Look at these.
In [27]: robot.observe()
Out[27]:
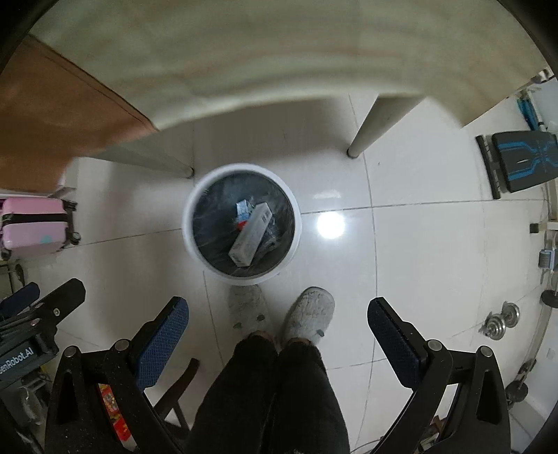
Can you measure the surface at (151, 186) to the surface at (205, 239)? around 0.427 m
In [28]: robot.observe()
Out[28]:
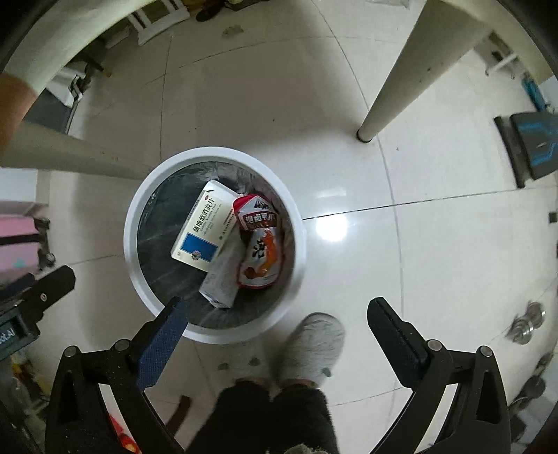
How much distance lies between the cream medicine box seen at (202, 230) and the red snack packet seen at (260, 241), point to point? around 0.092 m
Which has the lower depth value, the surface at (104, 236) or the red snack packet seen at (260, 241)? the red snack packet seen at (260, 241)
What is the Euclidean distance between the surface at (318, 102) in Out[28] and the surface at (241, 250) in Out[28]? around 0.415 m
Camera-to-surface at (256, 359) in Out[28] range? around 0.434 m
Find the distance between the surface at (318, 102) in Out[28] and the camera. around 0.462 m
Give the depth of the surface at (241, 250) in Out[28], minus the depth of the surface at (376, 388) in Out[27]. -0.335 m
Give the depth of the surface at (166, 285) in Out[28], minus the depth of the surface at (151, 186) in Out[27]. -0.407 m
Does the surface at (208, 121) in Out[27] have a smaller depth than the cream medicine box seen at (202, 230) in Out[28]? no
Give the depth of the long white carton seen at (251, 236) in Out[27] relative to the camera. around 0.505 m
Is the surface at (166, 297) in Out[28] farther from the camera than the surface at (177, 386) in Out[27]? no
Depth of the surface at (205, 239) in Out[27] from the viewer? around 0.474 m
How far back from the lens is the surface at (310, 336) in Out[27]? around 0.609 m
